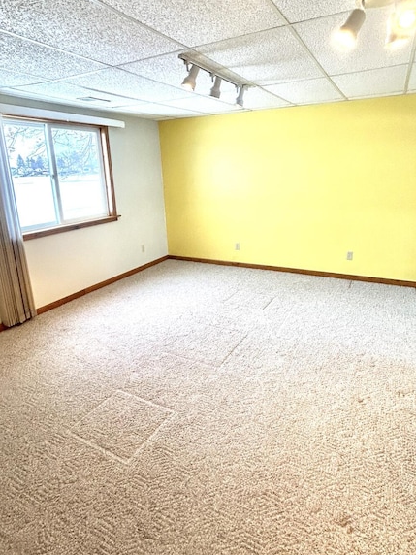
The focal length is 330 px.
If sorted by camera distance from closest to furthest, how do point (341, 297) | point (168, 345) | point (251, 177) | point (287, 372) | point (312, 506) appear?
point (312, 506)
point (287, 372)
point (168, 345)
point (341, 297)
point (251, 177)

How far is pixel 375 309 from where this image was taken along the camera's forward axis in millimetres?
3415

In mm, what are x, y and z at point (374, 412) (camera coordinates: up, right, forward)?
(-823, 1040, 2104)

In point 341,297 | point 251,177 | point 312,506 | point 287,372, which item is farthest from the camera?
point 251,177

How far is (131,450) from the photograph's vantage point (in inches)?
76.5

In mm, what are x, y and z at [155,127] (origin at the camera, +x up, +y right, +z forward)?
(2346, -805, 4908)

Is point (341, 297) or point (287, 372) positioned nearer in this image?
point (287, 372)

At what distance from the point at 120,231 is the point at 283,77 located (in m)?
2.97

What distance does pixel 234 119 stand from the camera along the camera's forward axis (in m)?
4.36

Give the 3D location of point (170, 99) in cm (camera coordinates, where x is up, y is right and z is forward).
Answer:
(184, -38, 323)

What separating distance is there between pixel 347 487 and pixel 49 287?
340cm

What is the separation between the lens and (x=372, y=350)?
272cm

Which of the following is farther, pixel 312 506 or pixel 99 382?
pixel 99 382

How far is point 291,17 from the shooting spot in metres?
1.48

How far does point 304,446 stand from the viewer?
190cm

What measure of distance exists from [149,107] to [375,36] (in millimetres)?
2623

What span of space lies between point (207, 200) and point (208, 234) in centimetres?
53

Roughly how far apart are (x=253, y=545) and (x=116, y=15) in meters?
2.40

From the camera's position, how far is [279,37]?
1.71 metres

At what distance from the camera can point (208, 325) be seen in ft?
10.8

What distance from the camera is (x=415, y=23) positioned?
51.8 inches

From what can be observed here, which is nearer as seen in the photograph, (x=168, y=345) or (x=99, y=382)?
(x=99, y=382)

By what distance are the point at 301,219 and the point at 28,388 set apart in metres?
3.55
